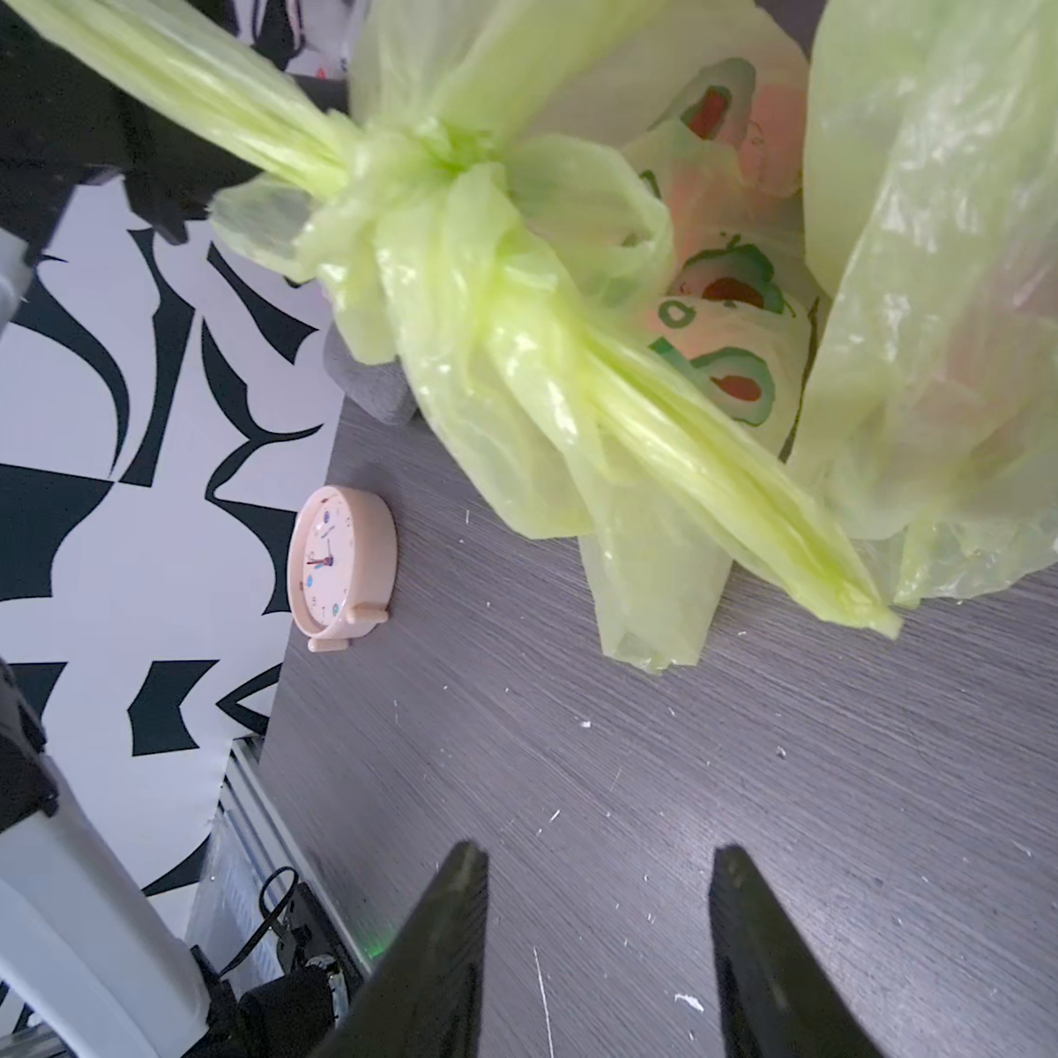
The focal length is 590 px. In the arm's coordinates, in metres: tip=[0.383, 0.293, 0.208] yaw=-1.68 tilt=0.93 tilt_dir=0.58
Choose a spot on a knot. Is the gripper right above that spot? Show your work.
Knot: pixel (421, 174)
Going straight down, the gripper lands at: (926, 752)
Error right in the image ≈ -0.040 m
Error up in the image ≈ 0.129 m
Image right, in the arm's axes = (cos(yaw), sin(yaw)) = (cos(-1.68), sin(-1.68)) = (-0.109, -0.994)
Image up, in the arm's axes = (-sin(yaw), cos(yaw)) = (0.994, -0.109)
Move = error right × image right + error up × image up = -0.040 × (-0.109, -0.994) + 0.129 × (0.994, -0.109) = (0.133, 0.026) m
Target = tip + move = (0.383, 0.293) + (0.133, 0.026) = (0.516, 0.319) m
Distance to move = √(0.133² + 0.026²) = 0.136 m
Lined up (within 0.02 m)? 0.136 ≥ 0.02, so no
